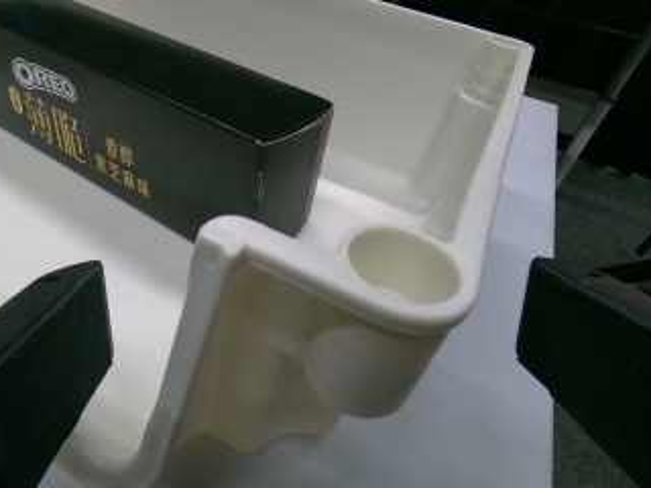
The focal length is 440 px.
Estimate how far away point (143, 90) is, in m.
0.150
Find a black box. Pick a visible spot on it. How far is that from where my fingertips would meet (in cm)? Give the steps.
Where the fingertips would meet: at (310, 269), depth ≈ 11.2 cm
Black box: at (186, 131), depth ≈ 14.7 cm
Forward = object depth − fingertip depth = 14.7 − 11.2 = 3.5 cm
Right of the fingertips ≈ -3.9 cm
Down from the fingertips ≈ -4.4 cm
Total distance = √(forward² + right² + down²) = √(3.5² + (-3.9)² + (-4.4)²) = 6.8 cm
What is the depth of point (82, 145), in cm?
18.7
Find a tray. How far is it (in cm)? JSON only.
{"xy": [281, 330], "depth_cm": 7.1}
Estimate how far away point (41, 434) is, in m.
0.068
